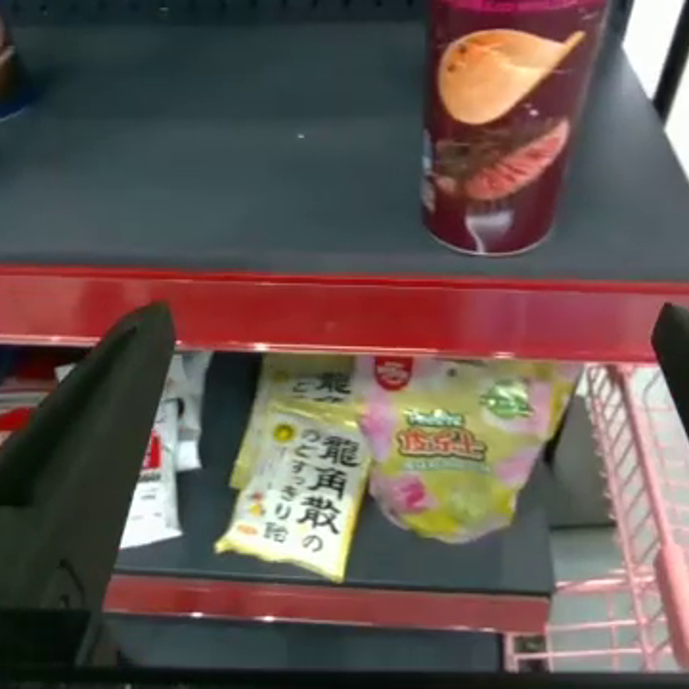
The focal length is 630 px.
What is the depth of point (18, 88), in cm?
41.3
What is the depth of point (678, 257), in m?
0.287
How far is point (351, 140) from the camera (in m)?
0.372
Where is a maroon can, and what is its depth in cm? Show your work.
Position in the image: (510, 115)
Edge pixels: (426, 123), (573, 129)
Apparent size = sqrt((573 - 426)^2 + (129 - 123)^2) = 147 px
Physical size ≈ 5.9 cm
Depth = focal length * physical size / apparent size = 630 * 5.9 / 147 = 25.3 cm
